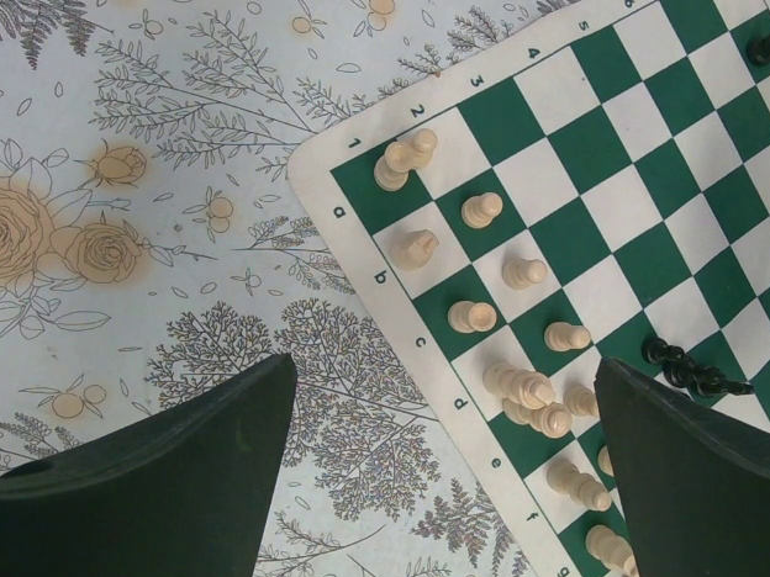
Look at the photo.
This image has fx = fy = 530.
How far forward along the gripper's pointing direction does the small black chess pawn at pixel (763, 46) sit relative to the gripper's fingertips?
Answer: 244 mm.
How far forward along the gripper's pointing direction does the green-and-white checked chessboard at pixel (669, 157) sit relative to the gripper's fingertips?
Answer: 182 mm.
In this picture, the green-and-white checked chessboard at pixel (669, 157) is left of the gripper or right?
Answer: Right.
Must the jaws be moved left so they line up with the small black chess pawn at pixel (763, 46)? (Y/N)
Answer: N.
